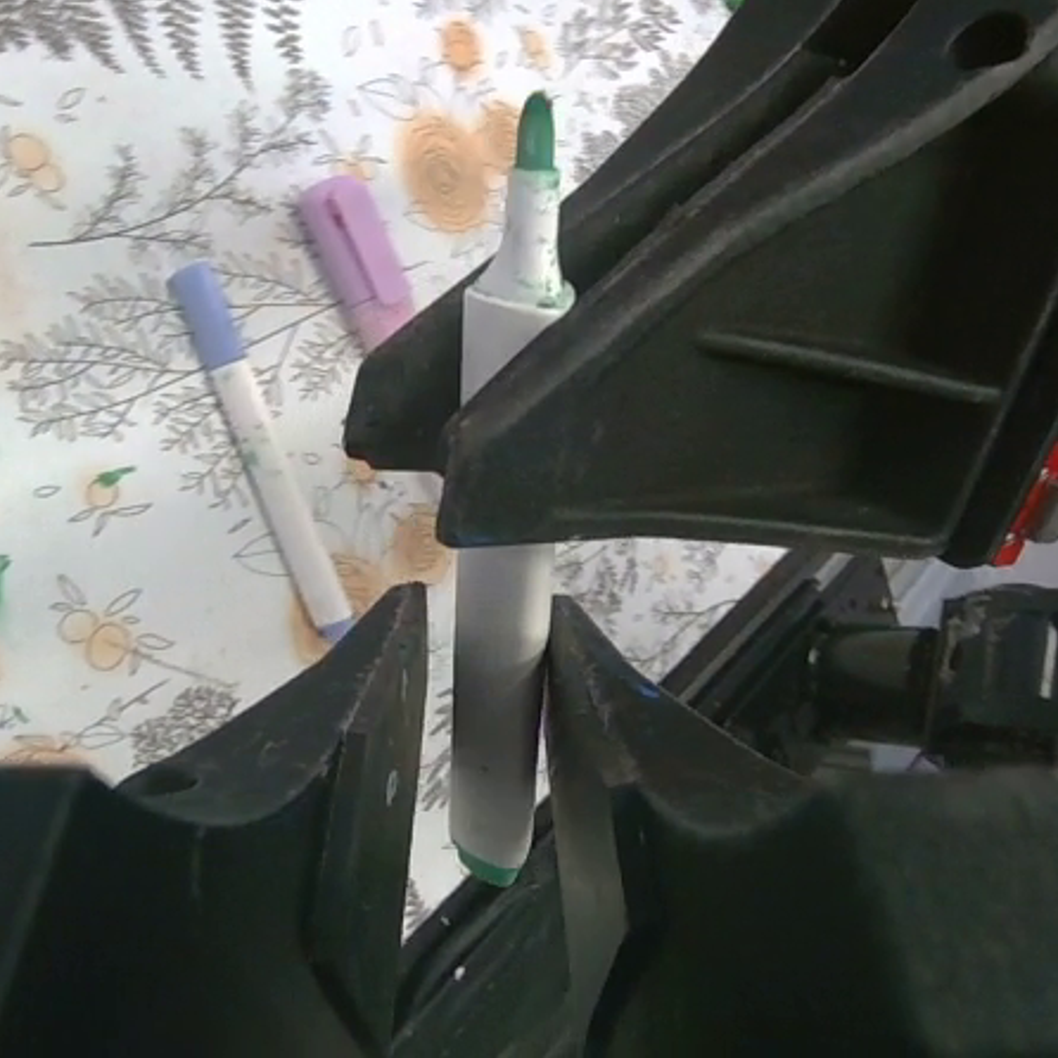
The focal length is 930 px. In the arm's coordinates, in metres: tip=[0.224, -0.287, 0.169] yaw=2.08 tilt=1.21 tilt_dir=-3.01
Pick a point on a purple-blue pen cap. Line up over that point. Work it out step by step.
Purple-blue pen cap: at (342, 217)
Where the gripper would land: (103, 628)
Error right in the image ≈ 0.055 m
Error up in the image ≈ 0.132 m
Image right, in the arm's axes = (cos(yaw), sin(yaw)) = (cos(2.08), sin(2.08)) = (-0.487, 0.873)
Image up, in the arm's axes = (-sin(yaw), cos(yaw)) = (-0.873, -0.487)
Move = error right * image right + error up * image up = 0.055 * (-0.487, 0.873) + 0.132 * (-0.873, -0.487) = (-0.142, -0.016) m
Goal = tip + move = (0.224, -0.287) + (-0.142, -0.016) = (0.082, -0.303) m
Length of the move = sqrt((-0.142)^2 + (-0.016)^2) = 0.143 m
Lined up to begin with (within 0.02 m)? 0.143 >= 0.02, so no
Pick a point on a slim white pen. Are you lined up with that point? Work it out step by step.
Slim white pen: at (193, 285)
Where the gripper would land: (103, 628)
Error right in the image ≈ 0.013 m
Error up in the image ≈ 0.098 m
Image right, in the arm's axes = (cos(yaw), sin(yaw)) = (cos(2.08), sin(2.08)) = (-0.487, 0.873)
Image up, in the arm's axes = (-sin(yaw), cos(yaw)) = (-0.873, -0.487)
Move = error right * image right + error up * image up = 0.013 * (-0.487, 0.873) + 0.098 * (-0.873, -0.487) = (-0.092, -0.036) m
Goal = tip + move = (0.224, -0.287) + (-0.092, -0.036) = (0.132, -0.323) m
Length of the move = sqrt((-0.092)^2 + (-0.036)^2) = 0.099 m
Lined up (within 0.02 m)? 0.099 >= 0.02, so no
